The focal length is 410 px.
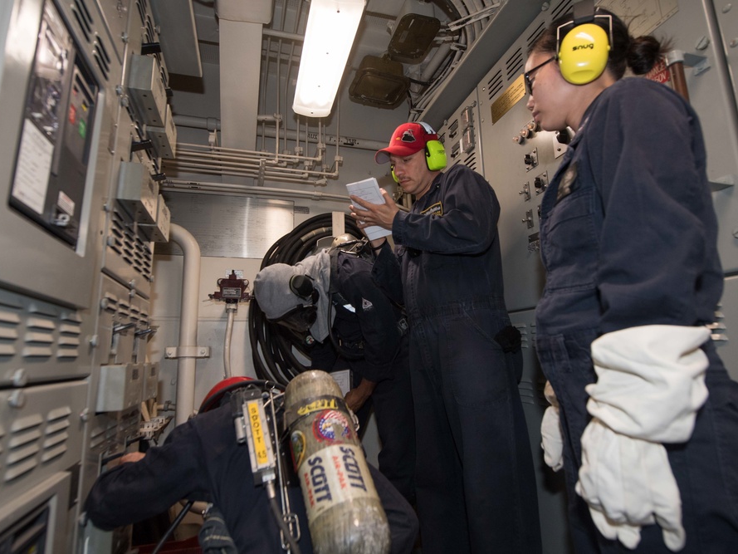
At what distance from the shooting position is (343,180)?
4275 mm

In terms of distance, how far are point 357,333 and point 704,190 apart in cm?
243

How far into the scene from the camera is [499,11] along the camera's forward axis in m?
2.32

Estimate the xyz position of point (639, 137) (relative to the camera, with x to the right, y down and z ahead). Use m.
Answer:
(0.63, -0.32, 0.98)

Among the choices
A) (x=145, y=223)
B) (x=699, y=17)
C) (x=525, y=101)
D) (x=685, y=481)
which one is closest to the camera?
(x=685, y=481)

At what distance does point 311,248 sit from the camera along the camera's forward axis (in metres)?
3.84

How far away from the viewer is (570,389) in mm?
1087

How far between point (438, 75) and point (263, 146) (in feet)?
5.73

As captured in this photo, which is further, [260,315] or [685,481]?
[260,315]

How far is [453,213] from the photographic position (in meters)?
2.02

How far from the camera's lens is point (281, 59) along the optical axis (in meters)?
3.78

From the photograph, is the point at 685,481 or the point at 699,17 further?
the point at 699,17

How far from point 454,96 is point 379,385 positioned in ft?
7.19

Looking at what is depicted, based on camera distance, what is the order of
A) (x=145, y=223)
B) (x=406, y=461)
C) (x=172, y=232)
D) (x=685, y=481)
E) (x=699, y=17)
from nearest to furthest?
(x=685, y=481), (x=699, y=17), (x=145, y=223), (x=406, y=461), (x=172, y=232)

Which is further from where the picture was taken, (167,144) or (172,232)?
(172,232)

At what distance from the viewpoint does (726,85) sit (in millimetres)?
1306

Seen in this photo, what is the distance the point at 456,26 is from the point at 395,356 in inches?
89.9

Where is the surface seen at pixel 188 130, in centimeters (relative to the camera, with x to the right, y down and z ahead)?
(-174, -140, 391)

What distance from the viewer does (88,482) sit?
4.48ft

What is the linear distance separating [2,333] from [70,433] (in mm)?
521

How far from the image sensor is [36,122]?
0.98 m

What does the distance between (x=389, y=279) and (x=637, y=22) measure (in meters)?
1.70

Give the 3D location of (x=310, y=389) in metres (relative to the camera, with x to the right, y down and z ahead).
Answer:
(-0.19, 0.37, 1.35)
